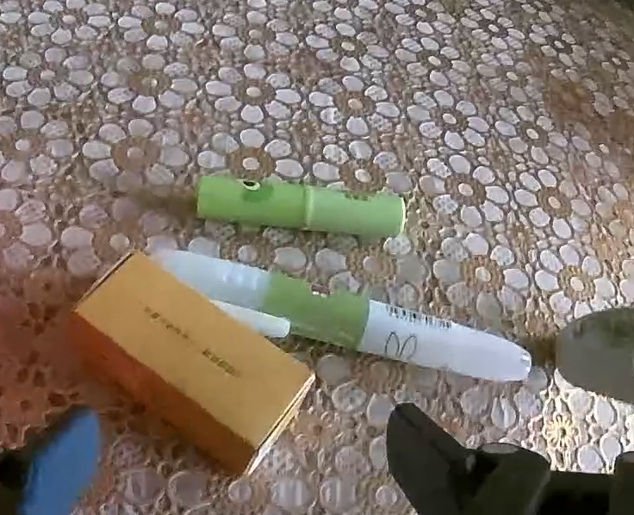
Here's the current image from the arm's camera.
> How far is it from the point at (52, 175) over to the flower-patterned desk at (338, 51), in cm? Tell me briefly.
Approximately 16.1cm.
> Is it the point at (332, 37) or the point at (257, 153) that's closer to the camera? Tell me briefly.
The point at (257, 153) is the nearer one.
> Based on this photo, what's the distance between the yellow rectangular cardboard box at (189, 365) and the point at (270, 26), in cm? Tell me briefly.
Best guess: 21.1cm.
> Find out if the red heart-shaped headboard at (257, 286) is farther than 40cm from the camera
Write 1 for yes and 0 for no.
There isn't a red heart-shaped headboard in this view.
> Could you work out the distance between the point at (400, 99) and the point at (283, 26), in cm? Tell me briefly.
My estimate is 7.4cm.
